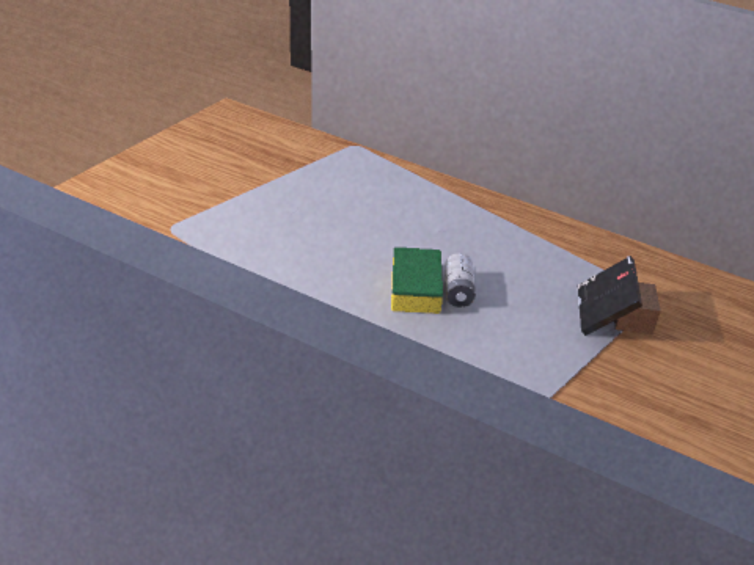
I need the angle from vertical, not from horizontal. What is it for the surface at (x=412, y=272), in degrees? 90
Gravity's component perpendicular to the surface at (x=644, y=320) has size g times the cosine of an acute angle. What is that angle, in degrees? 90
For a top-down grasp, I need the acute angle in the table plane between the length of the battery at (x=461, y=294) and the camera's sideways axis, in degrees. 88
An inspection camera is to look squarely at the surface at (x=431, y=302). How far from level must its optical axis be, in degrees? 2
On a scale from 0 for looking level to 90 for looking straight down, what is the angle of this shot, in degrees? 37
